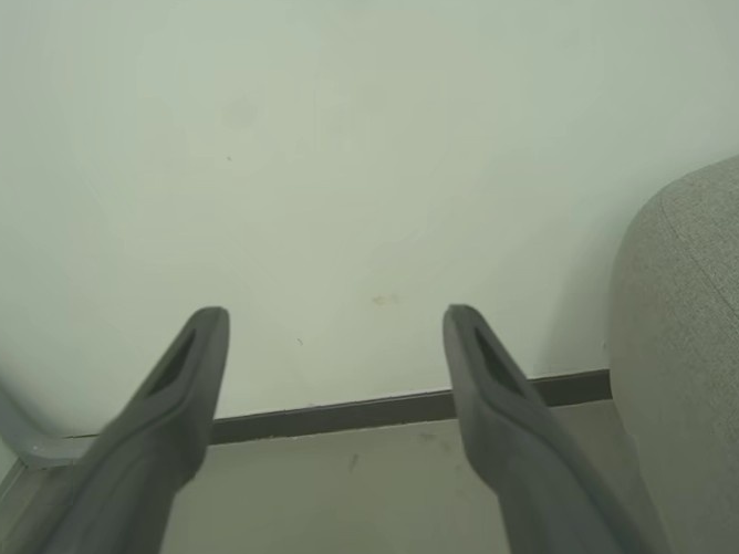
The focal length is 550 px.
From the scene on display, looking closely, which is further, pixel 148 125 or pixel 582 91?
pixel 148 125

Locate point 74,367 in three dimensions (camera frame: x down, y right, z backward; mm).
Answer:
(137, -447, -804)

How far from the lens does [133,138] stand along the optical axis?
0.593 meters

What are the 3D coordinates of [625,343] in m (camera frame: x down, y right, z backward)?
(0.060, 0.230, -0.487)

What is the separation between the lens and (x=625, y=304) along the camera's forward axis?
47.7 cm

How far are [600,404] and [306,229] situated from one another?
43.9 centimetres

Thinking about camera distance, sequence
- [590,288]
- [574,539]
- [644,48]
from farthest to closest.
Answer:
[590,288], [644,48], [574,539]

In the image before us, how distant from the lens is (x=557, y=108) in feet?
1.705

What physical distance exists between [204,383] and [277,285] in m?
0.589

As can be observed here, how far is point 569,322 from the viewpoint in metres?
0.651

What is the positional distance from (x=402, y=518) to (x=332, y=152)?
440mm

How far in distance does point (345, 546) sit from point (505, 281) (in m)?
0.373

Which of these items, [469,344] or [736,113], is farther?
[736,113]

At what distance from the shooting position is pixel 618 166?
541 millimetres

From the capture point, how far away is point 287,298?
68.4cm

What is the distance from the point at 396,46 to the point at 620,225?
291 mm

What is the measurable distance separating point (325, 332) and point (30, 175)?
40.0 centimetres

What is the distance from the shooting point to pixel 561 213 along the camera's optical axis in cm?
57.7

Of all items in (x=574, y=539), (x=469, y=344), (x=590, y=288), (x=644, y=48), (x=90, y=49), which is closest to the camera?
(x=574, y=539)

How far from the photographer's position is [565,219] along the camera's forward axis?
0.579 m

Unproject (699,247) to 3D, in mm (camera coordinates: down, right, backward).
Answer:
(-21, 234, -387)

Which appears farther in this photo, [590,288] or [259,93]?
[590,288]

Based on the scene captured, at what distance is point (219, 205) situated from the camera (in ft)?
2.047
